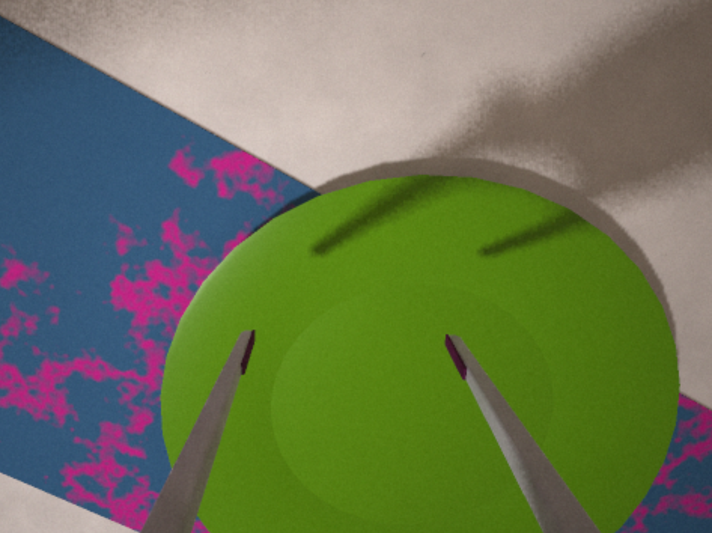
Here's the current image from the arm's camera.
### To grab the plate @ (386, 408), do I steer left or right? Answer in JSON.
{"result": "right"}

### What's the gripper-frame vertical offset between the gripper's line and the plate @ (386, 408)? Report lengths in centimetres. Answer in JSON. Count up as positive.
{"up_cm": -7.8}

### Distance from the jaw tips to the plate @ (386, 408) along the approach axis? Report lengths in centimetres. Answer in JSON.
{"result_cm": 5.2}

### Where's pixel (106, 249) relative to the claw, left or right? Answer in JSON.
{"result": "left"}

### Where does pixel (106, 249) lie vertically with respect to the gripper's line of approach, according to the wrist camera? Report lengths in centimetres. Answer in JSON. Use signs: + is up.
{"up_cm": 1.2}

### What's the forward offset of pixel (106, 249) from the fingertips along the tool axis? Report lengths in centimetres. Answer in JSON.
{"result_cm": 5.8}

